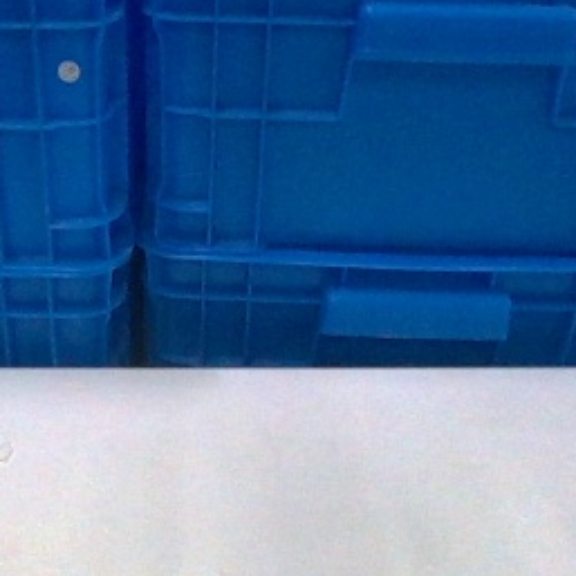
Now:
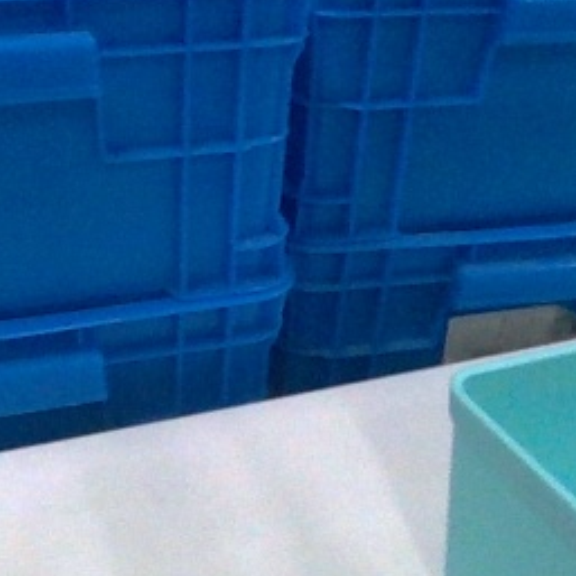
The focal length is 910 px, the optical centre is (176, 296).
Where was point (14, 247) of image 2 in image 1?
[455, 191]
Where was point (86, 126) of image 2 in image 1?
[546, 91]
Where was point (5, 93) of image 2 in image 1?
[492, 52]
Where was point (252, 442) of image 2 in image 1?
out of view
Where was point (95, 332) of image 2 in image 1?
[506, 279]
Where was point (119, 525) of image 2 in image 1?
[525, 444]
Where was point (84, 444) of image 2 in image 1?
[483, 375]
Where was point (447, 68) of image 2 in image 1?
out of view
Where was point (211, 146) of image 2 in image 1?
out of view
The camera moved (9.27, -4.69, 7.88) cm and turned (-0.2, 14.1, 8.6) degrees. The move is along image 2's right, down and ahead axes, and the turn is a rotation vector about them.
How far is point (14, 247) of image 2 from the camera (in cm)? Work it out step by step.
Same point in image 1: (455, 191)
Lens distortion: small
Without the rotation = (455, 191) rotated by (0.2, -14.1, -8.6) degrees = (206, 170)
Disparity in x = 206 - 14 = 192 px
Pixels from centre = 206 - 176 = 30 px
Depth = (focal length · move right - pixels from centre · move ahead) / disparity = (910 · 9.27 - 30 · 7.88) / 192 = (8435.7 - 236.4) / 192 = 8199.3 / 192 = 42.7 cm
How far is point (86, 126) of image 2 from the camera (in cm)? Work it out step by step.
Same point in image 1: (546, 91)
Lens distortion: small
Without the rotation = (546, 91) rotated by (0.2, -14.1, -8.6) degrees = (273, 67)
Disparity in x = 273 - 86 = 187 px
Pixels from centre = 273 - 176 = 97 px
Depth = (focal length · move right - pixels from centre · move ahead) / disparity = (910 · 9.27 - 97 · 7.88) / 187 = (8435.7 - 764.36) / 187 = 7671.34 / 187 = 41.0 cm
